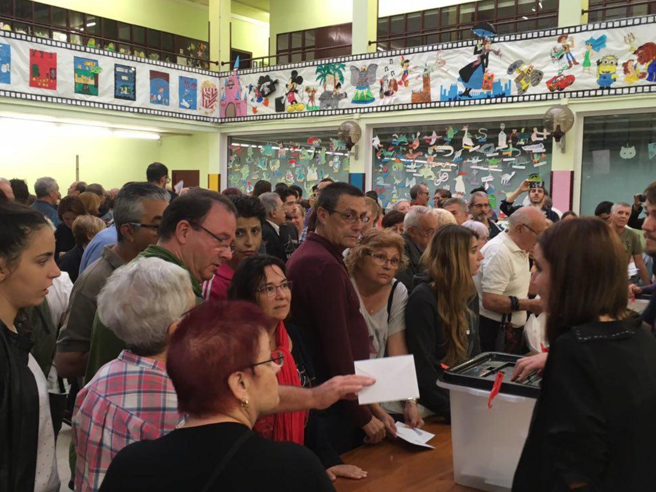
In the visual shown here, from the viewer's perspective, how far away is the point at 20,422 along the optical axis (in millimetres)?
1672

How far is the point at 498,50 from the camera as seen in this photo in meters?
10.1

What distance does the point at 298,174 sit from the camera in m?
13.1

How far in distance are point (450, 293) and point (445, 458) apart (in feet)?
3.32

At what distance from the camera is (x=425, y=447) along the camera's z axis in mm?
2565

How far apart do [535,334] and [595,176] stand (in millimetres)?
6396

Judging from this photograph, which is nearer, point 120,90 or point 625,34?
point 625,34

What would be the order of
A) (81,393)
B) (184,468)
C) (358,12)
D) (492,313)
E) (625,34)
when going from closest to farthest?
(184,468), (81,393), (492,313), (625,34), (358,12)

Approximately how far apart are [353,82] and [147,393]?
34.2 ft

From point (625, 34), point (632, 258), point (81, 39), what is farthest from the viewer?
point (81, 39)

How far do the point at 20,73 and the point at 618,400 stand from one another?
1104cm

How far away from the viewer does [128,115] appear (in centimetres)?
1206

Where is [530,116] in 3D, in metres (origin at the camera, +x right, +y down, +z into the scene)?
(3.05, -1.94, 10.02)

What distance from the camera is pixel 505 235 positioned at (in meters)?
4.37

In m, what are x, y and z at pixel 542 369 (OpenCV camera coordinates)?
(0.68, 0.39, 2.13)

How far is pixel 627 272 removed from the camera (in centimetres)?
168

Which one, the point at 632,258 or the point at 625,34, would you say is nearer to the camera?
the point at 632,258

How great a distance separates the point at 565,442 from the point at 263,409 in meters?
0.74

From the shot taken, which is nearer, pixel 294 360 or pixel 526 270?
pixel 294 360

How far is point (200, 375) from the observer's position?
4.15ft

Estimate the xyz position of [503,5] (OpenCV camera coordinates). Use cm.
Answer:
(311, -425, 1180)

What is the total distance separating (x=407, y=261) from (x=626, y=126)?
7.00 m

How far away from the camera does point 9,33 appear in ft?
33.9
